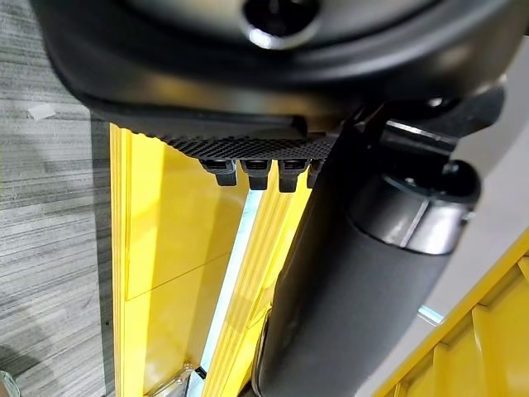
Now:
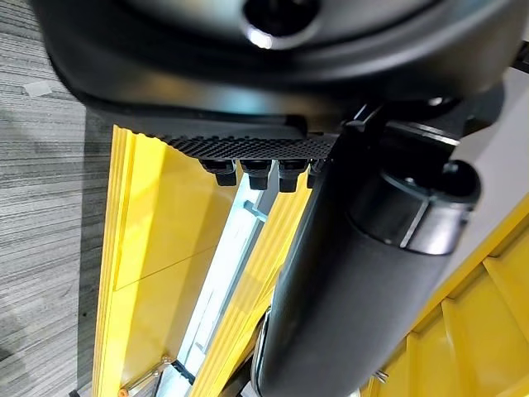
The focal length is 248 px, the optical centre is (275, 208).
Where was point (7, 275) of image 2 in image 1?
[29, 287]
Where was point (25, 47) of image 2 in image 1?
[26, 73]
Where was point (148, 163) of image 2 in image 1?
[148, 175]
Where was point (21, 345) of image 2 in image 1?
[48, 353]
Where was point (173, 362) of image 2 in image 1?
[196, 369]
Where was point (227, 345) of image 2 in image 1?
[230, 358]
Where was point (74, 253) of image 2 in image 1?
[92, 265]
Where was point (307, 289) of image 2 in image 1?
on the gripper
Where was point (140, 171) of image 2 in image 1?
[140, 183]
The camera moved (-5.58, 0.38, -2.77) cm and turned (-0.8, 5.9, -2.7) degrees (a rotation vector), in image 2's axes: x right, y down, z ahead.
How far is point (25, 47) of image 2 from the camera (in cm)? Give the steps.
Same point in image 1: (26, 73)
Lens distortion: too large to triangulate
Depth by eye: about 43.5 cm
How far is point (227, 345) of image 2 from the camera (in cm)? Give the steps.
Same point in image 1: (230, 358)
Lens distortion: small
Without the rotation = (230, 358) rotated by (0.8, -5.9, 2.7) degrees = (196, 354)
Parallax in x = 196 - 227 = -31 px
Pixels from centre = 196 - 275 = -79 px
Depth = (focal length * move right - pixels from centre * move ahead) / parallax = (248 * (-5.58) - (-79) * (-2.77)) / (-31) = (-1383.84 - 218.83) / (-31) = -1602.67 / (-31) = 51.7 cm
